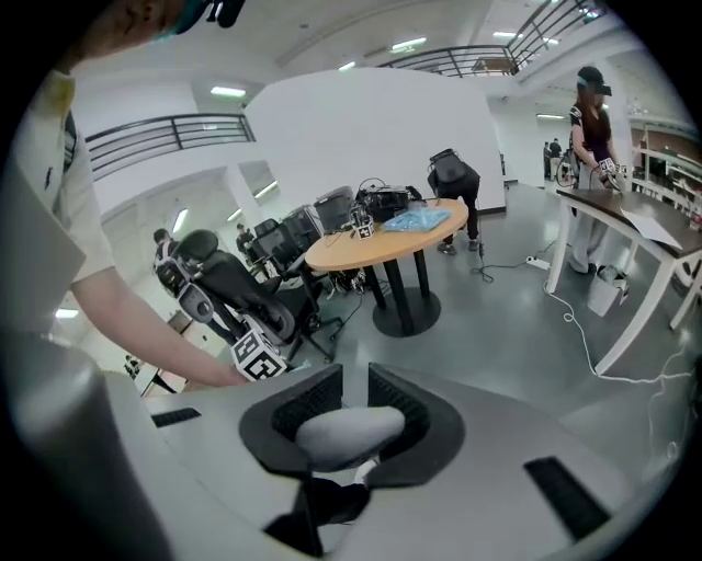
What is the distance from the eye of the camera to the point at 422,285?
1316mm

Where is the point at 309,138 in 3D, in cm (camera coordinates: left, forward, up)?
(79.0, 238.0, 260.9)

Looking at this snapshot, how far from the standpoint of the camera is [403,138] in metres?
2.014

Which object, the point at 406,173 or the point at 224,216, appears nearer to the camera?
the point at 406,173

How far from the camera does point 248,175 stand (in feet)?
9.369

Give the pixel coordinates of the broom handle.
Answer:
[351, 430]

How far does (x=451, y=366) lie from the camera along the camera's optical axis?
83.6 centimetres

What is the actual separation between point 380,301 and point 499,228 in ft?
6.651

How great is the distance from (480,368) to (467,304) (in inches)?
21.39

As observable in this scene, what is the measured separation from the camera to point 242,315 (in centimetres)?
89.9

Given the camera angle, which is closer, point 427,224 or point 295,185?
point 427,224

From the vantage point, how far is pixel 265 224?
2096 millimetres

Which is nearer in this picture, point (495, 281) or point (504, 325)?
point (504, 325)

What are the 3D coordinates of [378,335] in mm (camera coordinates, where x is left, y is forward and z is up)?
(-198, 1257, -415)

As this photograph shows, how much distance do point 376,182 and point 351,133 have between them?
951 mm

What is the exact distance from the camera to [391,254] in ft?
1.938

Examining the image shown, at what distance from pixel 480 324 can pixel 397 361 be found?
62.6 cm

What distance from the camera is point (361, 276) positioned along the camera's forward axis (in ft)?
6.091
